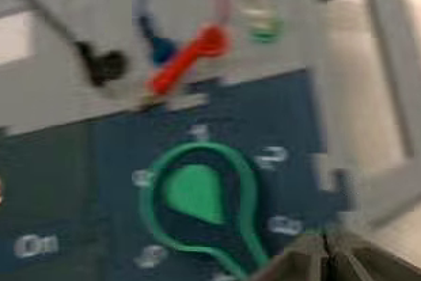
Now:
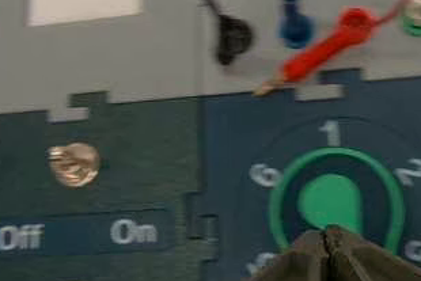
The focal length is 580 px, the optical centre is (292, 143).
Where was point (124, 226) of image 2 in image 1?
[28, 240]
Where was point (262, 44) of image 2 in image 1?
[135, 68]
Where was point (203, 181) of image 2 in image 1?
[94, 192]
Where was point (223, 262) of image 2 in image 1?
[115, 259]
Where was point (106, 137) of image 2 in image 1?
[8, 166]
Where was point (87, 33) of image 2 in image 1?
out of view
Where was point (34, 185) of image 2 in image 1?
out of view
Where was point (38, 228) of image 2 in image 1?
out of view
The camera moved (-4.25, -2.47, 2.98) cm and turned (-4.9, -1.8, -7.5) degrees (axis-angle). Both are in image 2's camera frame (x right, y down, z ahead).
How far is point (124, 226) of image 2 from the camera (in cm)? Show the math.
Same point in image 1: (28, 240)
Lens distortion: small
With the camera's turn undone = (28, 240) rotated by (4.9, 1.8, 7.5) degrees = (45, 156)
Shift in x = 45 − 124 = -79 px
Pixels from centre = 45 − 292 = -247 px
Depth = (focal length × move right − pixels from centre × move ahead) / shift = (580 × (-4.25) − (-247) × 2.98) / (-79) = (-2465 − (-736.06)) / (-79) = -1728.94 / (-79) = 21.9 cm
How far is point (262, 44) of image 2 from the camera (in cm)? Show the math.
Same point in image 1: (135, 68)
Lens distortion: small
With the camera's turn undone = (135, 68) rotated by (4.9, 1.8, 7.5) degrees = (166, -1)
Shift in x = 166 − 262 = -96 px
Pixels from centre = 166 − 292 = -126 px
Depth = (focal length × move right − pixels from centre × move ahead) / shift = (580 × (-4.25) − (-126) × 2.98) / (-96) = (-2465 − (-375.48)) / (-96) = -2089.52 / (-96) = 21.8 cm
